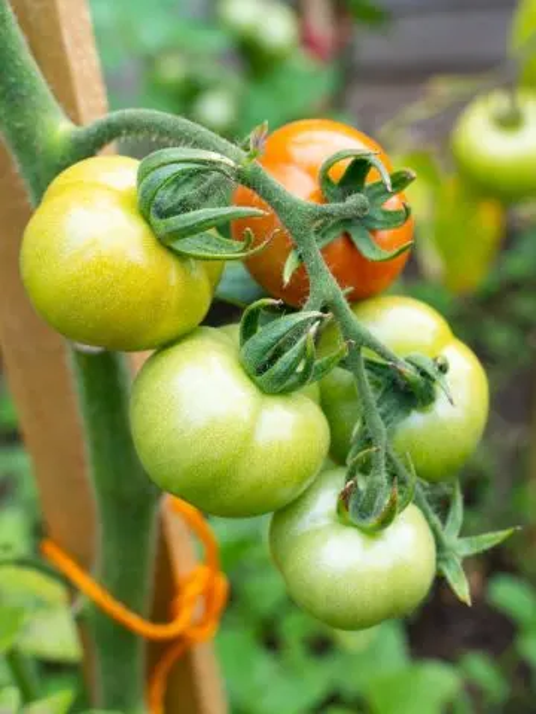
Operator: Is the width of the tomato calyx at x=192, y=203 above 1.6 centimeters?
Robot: yes
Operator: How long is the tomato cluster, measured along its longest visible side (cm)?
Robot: 13.9 centimeters
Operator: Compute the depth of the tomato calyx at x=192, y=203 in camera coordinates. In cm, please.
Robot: 38.8 centimeters
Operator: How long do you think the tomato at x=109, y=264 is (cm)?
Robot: 4.8 centimeters
